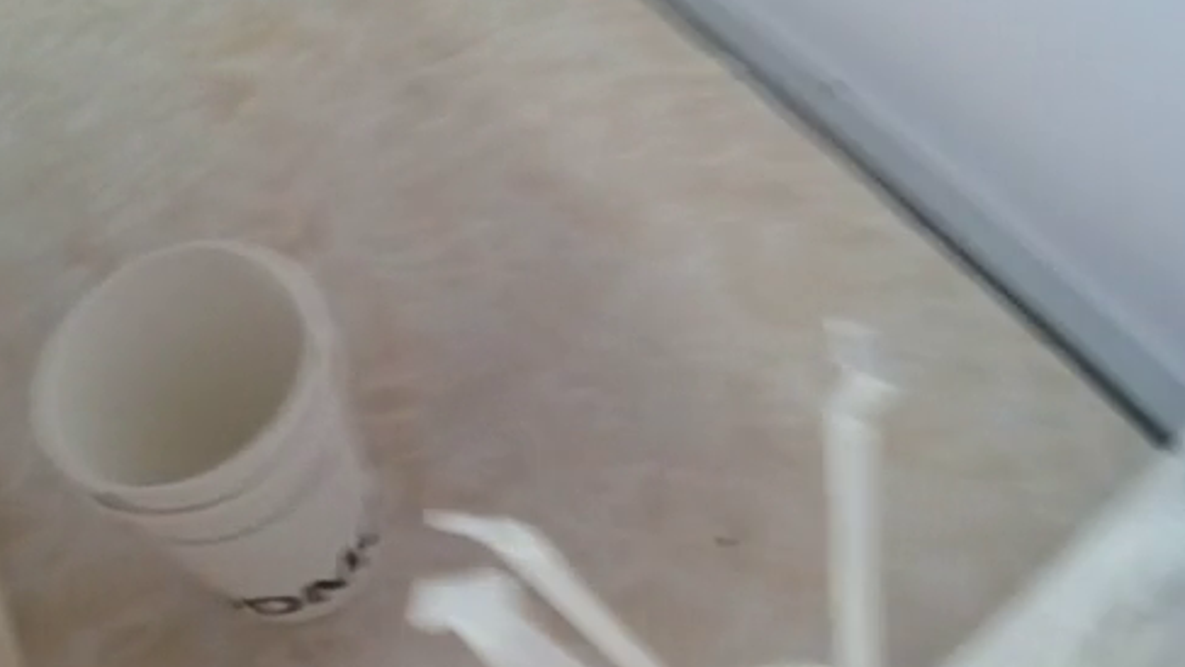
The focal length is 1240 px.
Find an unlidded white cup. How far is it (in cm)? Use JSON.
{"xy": [186, 383], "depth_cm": 40.0}
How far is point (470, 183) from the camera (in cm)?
53.9
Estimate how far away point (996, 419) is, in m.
0.444
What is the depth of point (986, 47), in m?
0.451
